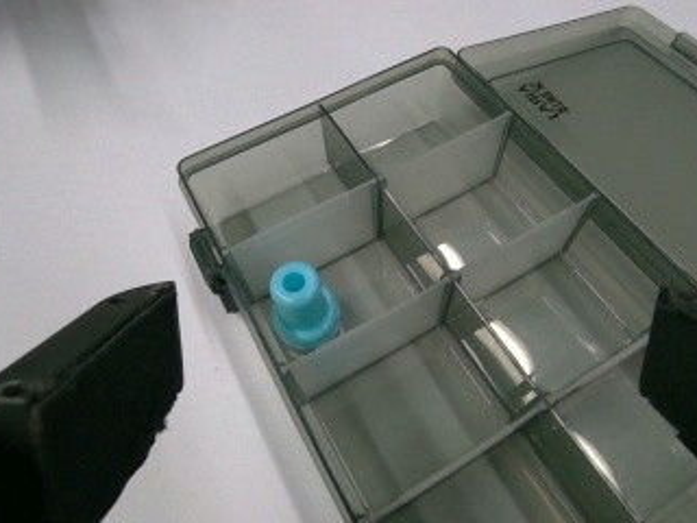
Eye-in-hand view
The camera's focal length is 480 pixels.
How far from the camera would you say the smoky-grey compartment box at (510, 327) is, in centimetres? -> 18.8
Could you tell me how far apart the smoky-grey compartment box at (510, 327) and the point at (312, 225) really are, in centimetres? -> 8.9
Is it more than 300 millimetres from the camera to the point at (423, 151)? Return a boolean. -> False
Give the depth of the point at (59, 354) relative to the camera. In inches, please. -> 2.5
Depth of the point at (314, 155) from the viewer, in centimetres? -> 22.4
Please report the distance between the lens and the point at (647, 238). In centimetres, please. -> 16.0
